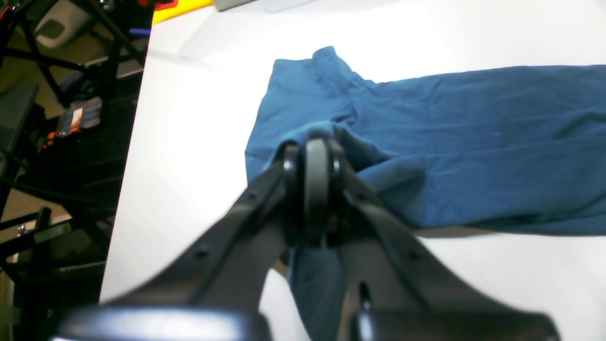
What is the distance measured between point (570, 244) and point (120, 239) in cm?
56.0

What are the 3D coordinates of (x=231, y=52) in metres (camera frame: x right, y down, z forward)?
(-0.151, -0.237, 0.504)

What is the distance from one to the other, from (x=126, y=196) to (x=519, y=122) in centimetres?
56.4

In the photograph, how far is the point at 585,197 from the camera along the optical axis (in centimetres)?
25.5

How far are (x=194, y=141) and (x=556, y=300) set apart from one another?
0.495 metres

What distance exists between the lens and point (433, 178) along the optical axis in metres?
0.296

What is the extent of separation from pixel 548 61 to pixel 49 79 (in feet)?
5.291

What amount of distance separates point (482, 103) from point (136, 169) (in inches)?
20.89

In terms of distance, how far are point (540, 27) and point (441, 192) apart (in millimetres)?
301

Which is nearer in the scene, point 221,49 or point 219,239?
point 219,239

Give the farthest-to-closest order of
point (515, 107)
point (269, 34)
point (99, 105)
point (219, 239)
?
point (99, 105), point (269, 34), point (515, 107), point (219, 239)

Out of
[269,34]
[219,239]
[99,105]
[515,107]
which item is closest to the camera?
[219,239]

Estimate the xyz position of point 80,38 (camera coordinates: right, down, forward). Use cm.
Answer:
(-130.1, -77.0, 144.4)

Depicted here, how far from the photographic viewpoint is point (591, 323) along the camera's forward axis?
0.724 feet

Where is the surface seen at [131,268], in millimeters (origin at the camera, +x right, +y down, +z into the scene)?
(-247, 133, 358)

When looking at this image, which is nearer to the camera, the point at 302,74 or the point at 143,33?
the point at 302,74

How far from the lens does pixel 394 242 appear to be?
0.064 m

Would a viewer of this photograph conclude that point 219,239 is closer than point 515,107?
Yes

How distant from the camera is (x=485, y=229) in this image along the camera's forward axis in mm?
273

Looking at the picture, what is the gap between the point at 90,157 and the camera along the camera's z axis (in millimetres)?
830

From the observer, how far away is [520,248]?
25.8 cm

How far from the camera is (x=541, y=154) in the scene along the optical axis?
0.280 meters

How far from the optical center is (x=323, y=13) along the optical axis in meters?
0.484
